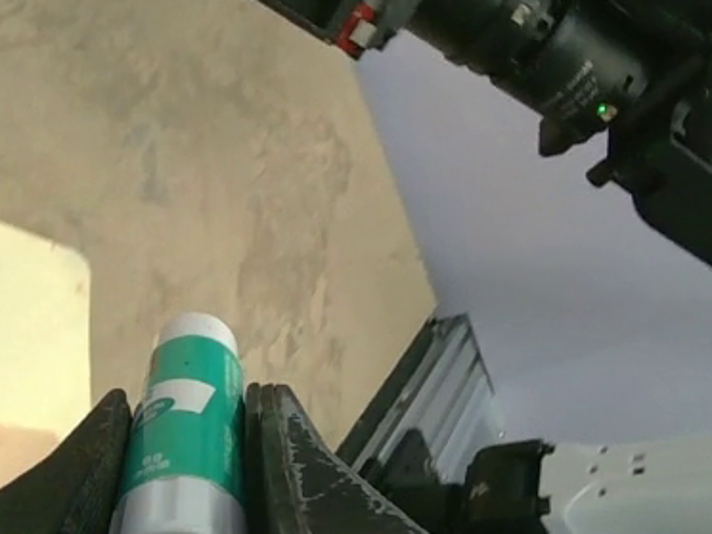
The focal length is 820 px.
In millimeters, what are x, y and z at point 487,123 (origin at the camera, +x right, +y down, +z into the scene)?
(124, -140, 822)

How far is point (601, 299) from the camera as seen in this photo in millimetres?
858

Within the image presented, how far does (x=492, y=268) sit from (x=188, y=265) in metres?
0.433

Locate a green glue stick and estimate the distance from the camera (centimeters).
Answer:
(180, 492), 10.3 centimeters

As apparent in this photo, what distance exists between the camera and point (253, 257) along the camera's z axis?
0.603 metres

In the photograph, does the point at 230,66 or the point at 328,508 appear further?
the point at 230,66

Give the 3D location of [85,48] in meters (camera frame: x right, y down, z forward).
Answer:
(-0.167, -0.135, 0.488)

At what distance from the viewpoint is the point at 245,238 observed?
601 mm

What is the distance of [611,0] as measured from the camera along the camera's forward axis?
13.78 inches

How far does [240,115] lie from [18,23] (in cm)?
21.0

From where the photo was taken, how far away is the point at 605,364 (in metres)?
0.886

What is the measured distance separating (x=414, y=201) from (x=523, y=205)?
111 mm

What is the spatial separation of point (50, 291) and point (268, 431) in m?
0.340

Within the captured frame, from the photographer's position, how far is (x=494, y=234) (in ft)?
2.852

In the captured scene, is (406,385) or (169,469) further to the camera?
(406,385)

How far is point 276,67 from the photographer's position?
0.689 metres

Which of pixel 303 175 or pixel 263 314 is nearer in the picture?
pixel 263 314

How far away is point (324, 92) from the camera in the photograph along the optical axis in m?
0.755
